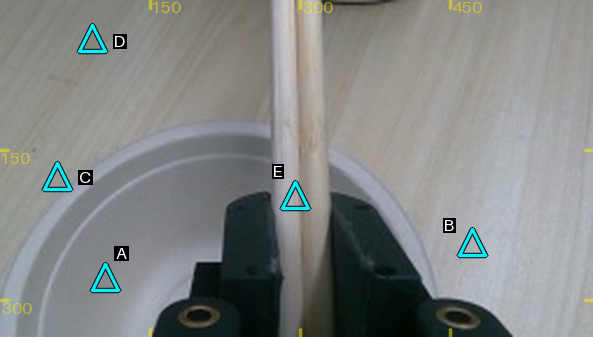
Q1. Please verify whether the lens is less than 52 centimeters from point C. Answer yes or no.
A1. Yes.

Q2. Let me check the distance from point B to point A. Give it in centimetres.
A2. 14.3 centimeters.

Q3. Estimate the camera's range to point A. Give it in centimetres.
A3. 17.8 centimeters.

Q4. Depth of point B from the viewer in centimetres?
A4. 20.8 centimeters.

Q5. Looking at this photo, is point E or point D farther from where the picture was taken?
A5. Point D.

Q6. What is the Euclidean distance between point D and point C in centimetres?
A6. 8.4 centimeters.

